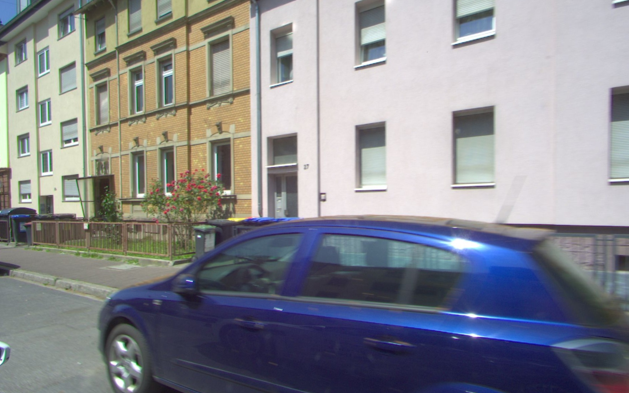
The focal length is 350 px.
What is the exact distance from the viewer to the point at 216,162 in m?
12.7

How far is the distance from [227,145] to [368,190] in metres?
5.76

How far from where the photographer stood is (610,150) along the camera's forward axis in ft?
20.9

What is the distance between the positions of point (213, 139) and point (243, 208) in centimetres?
272

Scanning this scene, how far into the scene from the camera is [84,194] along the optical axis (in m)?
17.2

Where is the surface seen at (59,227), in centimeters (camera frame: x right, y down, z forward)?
(-872, 104, 1214)

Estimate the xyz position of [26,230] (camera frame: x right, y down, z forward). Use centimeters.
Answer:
(-1178, 133, 1449)

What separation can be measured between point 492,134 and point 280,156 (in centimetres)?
608

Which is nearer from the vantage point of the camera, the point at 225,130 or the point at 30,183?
the point at 225,130

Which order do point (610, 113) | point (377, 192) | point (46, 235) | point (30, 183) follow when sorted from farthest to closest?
point (30, 183)
point (46, 235)
point (377, 192)
point (610, 113)

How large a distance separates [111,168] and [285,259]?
614 inches

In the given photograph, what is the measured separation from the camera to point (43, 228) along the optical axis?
1301 centimetres

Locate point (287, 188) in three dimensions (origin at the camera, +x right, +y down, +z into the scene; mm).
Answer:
(-844, -235, 10861)

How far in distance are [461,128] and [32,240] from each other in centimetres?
1643

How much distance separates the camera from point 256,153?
11.2 metres

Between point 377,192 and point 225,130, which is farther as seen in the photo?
point 225,130

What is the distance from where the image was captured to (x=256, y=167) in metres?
11.2

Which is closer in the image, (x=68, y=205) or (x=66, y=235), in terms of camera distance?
(x=66, y=235)

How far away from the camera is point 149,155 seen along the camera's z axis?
568 inches

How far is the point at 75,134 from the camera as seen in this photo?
1849 cm

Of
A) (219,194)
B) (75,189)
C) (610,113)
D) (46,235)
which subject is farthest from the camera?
(75,189)

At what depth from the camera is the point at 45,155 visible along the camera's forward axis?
2101 centimetres

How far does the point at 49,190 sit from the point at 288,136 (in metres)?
17.4
